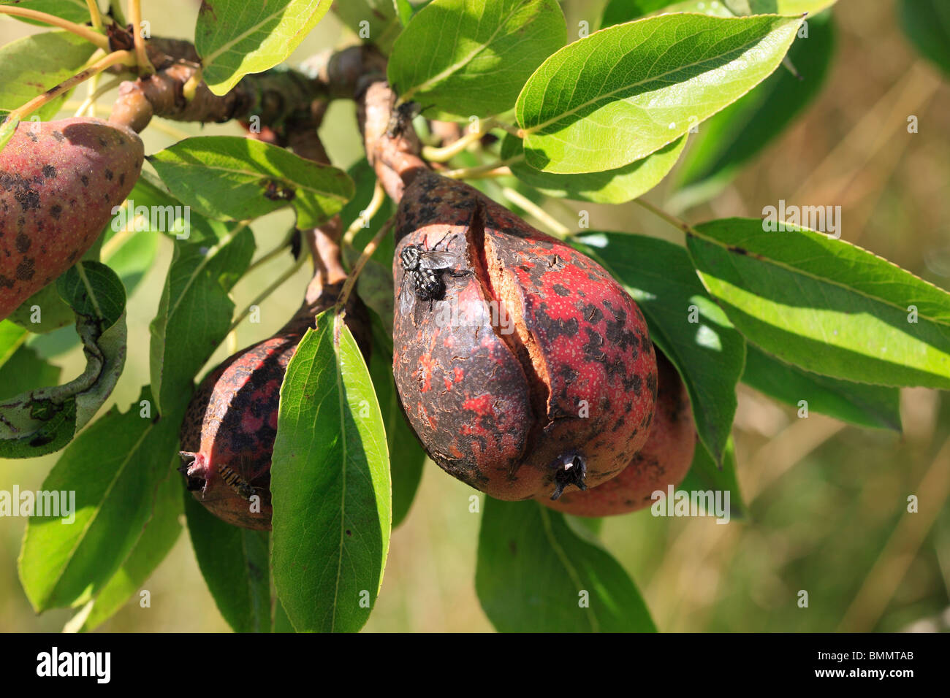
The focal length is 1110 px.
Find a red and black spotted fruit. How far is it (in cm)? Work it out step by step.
Position in the image: (512, 349)
Opposite edges: (412, 180), (598, 482)
Size in the image = sqrt((598 - 412)^2 + (482 - 180)^2) = 355 px
True size ≈ 5.9 cm
Distance from the camera = focal length * true size / size in the image = 1110 * 5.9 / 355 = 18.4 cm
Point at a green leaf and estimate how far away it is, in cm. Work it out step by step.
Position in the image: (331, 483)
Opposite edges: (331, 309), (331, 629)
Size in the image = 629 - 309 = 320 px
True size ≈ 5.7 cm
Distance from the camera = focal length * true size / size in the image = 1110 * 5.7 / 320 = 19.8 cm
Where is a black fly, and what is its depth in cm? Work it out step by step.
Position in the image: (424, 274)
Opposite edges: (405, 312), (440, 240)
Size in the image = sqrt((440 - 405)^2 + (312 - 240)^2) = 80 px
True size ≈ 1.3 cm
Distance from the camera = focal length * true size / size in the image = 1110 * 1.3 / 80 = 18.0 cm
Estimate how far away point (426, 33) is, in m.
0.208
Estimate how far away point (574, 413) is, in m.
0.182
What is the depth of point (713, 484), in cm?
27.4
